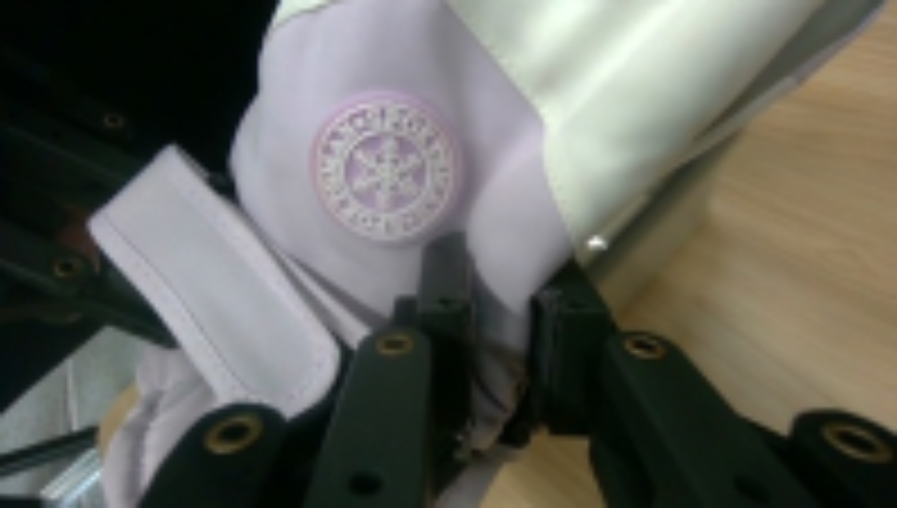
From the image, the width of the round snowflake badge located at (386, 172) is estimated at 0.026 m.
